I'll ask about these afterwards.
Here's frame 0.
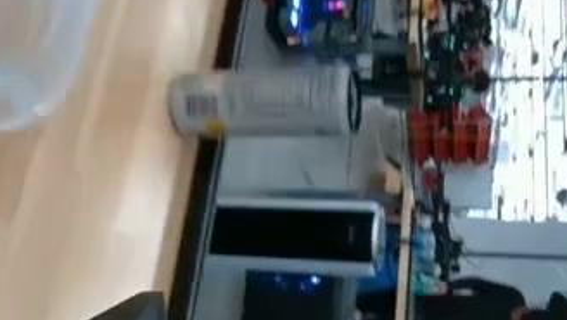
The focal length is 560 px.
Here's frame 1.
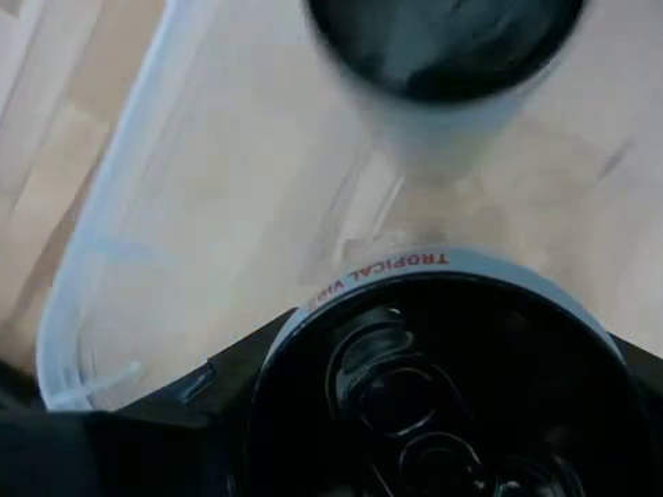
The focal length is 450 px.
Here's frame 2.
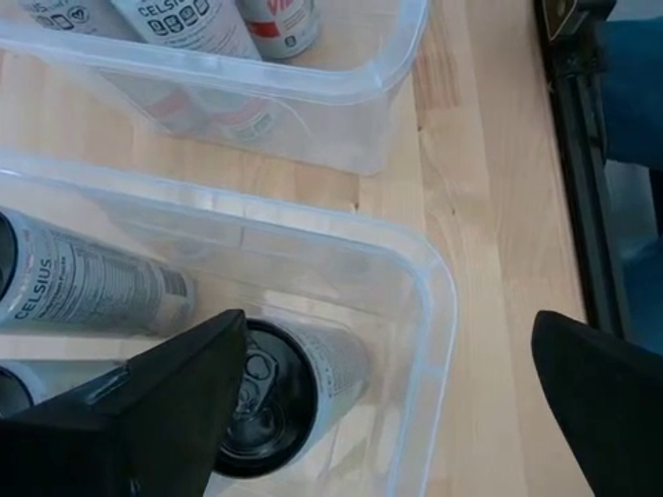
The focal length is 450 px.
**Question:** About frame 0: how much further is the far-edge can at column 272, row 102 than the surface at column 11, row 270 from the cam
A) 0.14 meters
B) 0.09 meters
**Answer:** A

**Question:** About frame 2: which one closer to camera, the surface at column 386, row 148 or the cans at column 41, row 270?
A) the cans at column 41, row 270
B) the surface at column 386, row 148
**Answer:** A

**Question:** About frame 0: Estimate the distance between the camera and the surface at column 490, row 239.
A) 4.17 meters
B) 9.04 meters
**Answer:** A

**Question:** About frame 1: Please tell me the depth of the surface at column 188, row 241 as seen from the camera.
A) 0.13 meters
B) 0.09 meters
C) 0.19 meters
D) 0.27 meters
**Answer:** D

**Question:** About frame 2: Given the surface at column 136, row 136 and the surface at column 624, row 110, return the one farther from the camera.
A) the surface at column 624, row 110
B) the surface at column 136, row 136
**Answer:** A

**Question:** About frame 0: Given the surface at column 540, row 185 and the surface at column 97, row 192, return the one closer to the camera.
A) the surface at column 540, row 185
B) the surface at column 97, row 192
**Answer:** B

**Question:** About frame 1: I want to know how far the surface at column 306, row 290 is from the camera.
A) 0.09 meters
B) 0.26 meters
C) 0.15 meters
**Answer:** B

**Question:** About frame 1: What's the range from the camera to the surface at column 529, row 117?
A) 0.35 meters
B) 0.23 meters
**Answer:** B

